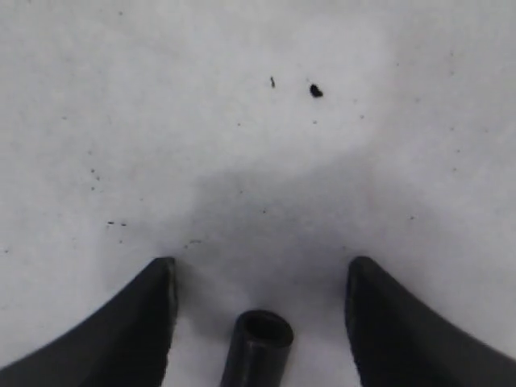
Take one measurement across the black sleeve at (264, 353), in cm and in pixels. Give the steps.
Physical size ≈ 1.7 cm
Edge pixels: (229, 345), (287, 359)
Size in the image = sqrt((287 - 229)^2 + (359 - 345)^2) = 60 px
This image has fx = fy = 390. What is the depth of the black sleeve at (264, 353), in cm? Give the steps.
Distance from the camera = focal length * physical size / size in the image = 390 * 1.7 / 60 = 11.1 cm
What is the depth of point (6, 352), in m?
0.134
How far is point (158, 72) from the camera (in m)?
0.110
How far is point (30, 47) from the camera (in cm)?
10.7
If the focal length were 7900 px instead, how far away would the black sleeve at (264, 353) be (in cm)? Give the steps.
Distance from the camera = focal length * physical size / size in the image = 7900 * 1.7 / 60 = 223.8 cm
